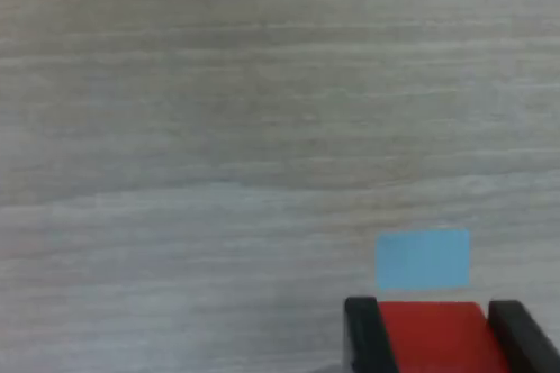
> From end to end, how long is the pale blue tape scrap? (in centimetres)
2.8 cm
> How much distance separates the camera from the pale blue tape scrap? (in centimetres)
20.2 cm
